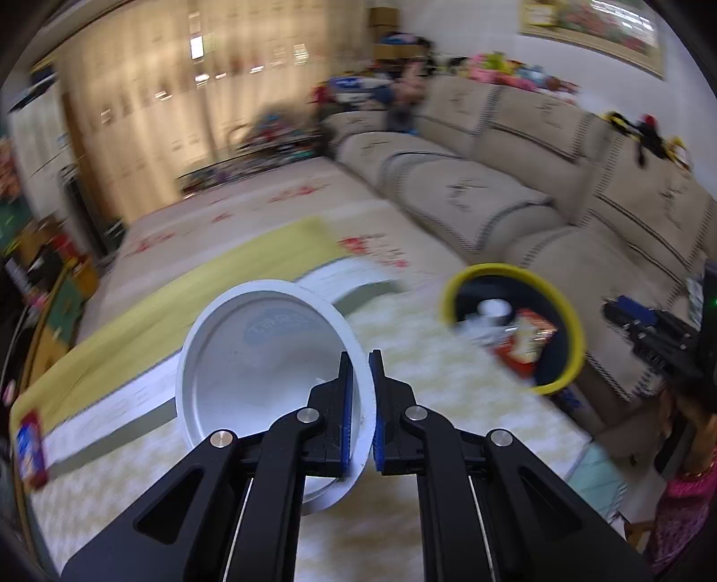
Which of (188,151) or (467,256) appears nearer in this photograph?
(467,256)

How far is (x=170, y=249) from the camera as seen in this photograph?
1314 millimetres

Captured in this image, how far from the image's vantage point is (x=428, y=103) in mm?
1604

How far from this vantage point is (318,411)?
7.3cm

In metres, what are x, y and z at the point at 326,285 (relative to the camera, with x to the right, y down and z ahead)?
(-0.032, -0.010, 0.296)

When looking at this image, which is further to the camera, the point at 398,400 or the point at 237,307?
the point at 237,307

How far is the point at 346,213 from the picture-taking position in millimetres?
1428

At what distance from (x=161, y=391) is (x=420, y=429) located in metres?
0.263

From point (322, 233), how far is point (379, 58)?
2432mm

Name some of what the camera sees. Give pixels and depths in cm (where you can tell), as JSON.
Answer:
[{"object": "small blue carton", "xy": [27, 442]}, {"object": "yellow-and-white patterned tablecloth", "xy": [449, 384], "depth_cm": 22.3}, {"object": "red snack wrapper", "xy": [524, 341], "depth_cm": 36.6}, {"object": "yellow-rimmed dark waste bin", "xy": [564, 312], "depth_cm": 34.4}, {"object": "round white plastic bowl", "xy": [264, 357], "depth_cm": 13.5}]

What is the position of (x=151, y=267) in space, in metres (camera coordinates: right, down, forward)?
(-1.129, -0.153, 1.212)

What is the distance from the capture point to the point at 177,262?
121.8cm

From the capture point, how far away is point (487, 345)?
1.223 ft

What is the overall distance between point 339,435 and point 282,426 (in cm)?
1.5

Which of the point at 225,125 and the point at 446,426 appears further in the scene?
the point at 225,125

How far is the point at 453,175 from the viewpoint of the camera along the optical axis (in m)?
1.101

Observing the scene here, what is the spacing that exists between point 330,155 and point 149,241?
4.962 ft

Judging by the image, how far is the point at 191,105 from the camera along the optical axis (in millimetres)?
1660
